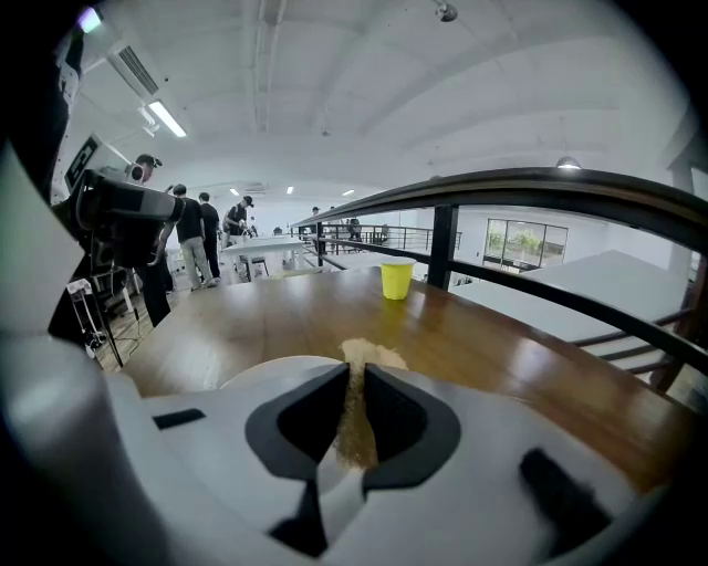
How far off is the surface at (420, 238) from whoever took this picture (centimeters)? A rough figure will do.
Its depth is about 554 centimeters.
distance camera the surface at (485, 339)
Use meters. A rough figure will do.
0.19 meters.
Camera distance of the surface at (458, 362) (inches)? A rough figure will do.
I'd say 6 inches.
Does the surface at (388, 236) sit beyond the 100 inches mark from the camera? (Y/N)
Y
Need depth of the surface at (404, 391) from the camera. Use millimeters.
It's 69 millimeters away.
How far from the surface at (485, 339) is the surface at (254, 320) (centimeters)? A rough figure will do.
Looks like 35 centimeters.
